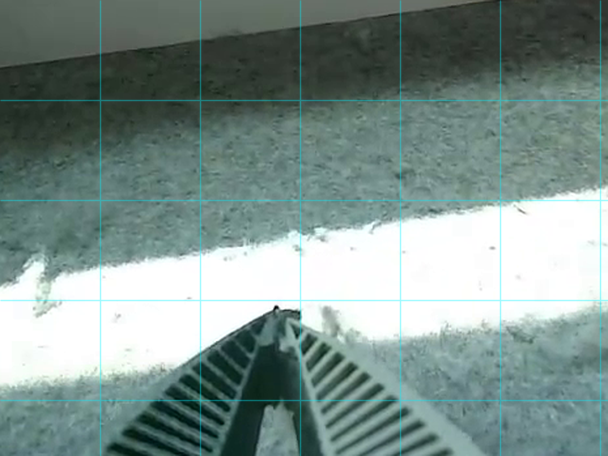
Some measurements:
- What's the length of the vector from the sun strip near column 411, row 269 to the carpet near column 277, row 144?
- about 115 mm
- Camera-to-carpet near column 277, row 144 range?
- about 337 mm
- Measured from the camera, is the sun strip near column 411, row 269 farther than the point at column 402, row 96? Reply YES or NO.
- NO
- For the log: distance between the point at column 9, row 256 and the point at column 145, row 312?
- about 81 mm
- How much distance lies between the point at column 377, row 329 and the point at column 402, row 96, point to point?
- about 174 mm
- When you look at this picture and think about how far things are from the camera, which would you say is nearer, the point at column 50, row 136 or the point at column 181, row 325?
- the point at column 181, row 325
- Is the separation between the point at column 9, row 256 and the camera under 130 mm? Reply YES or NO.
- NO
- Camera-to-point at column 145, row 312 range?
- about 258 mm
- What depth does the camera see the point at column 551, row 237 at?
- about 277 mm
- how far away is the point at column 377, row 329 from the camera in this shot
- about 246 mm
